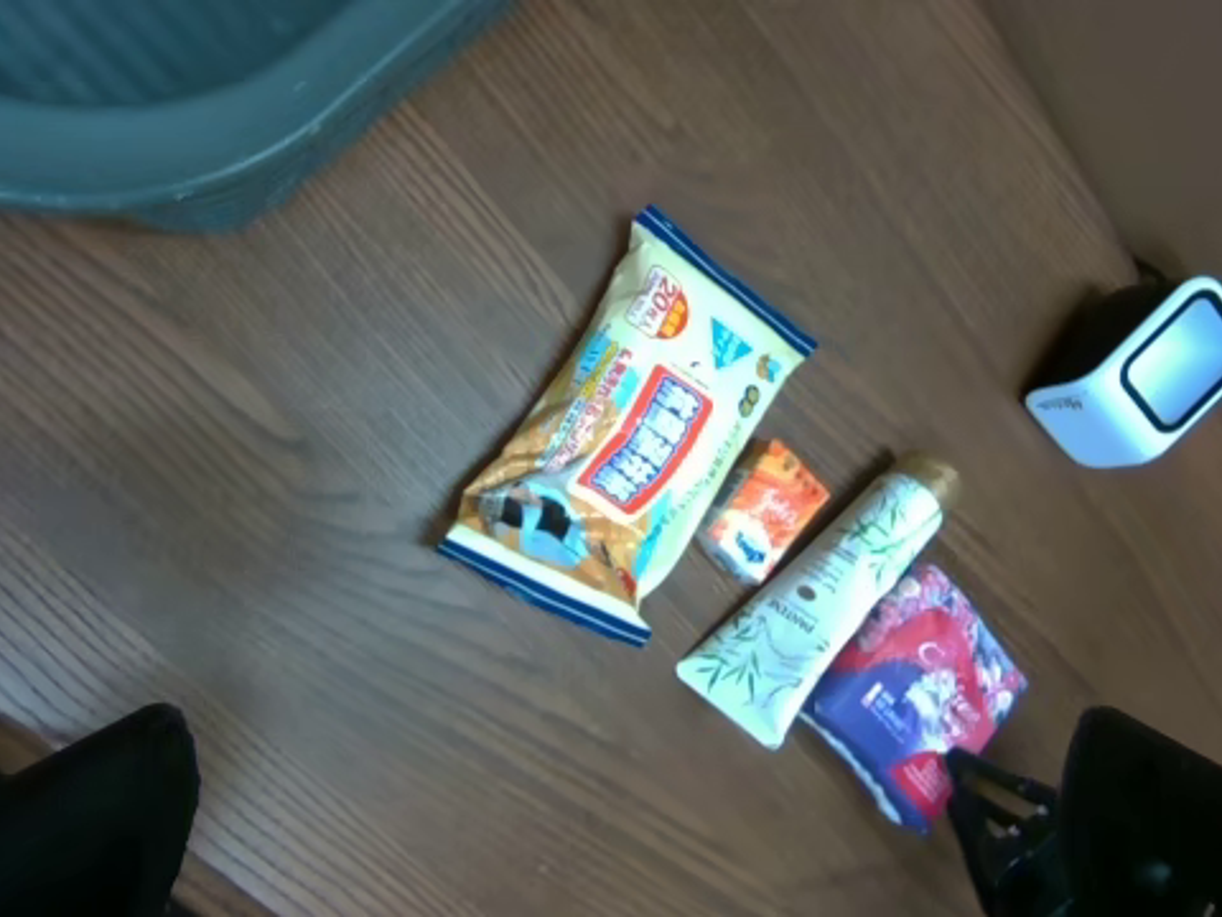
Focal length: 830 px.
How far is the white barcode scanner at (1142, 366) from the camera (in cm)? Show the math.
Real span ≈ 10.8 cm
Edges: (1087, 308), (1194, 421)
Span in pixels = √((1194 - 1087)² + (421 - 308)²) = 156 px
Depth = focal length · real span / span in pixels = 830 · 10.8 / 156 = 57.5 cm
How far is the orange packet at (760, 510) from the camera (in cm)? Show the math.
Real span ≈ 7.9 cm
Edges: (718, 565), (798, 462)
Span in pixels = √((798 - 718)² + (565 - 462)²) = 130 px
Depth = focal length · real span / span in pixels = 830 · 7.9 / 130 = 50.4 cm
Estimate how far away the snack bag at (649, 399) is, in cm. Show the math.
Real span ≈ 21.7 cm
Edges: (534, 602), (724, 270)
Span in pixels = √((724 - 534)² + (602 - 270)²) = 383 px
Depth = focal length · real span / span in pixels = 830 · 21.7 / 383 = 47.0 cm
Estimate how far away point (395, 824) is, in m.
0.448
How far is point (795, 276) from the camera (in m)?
0.531
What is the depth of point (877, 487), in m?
0.530
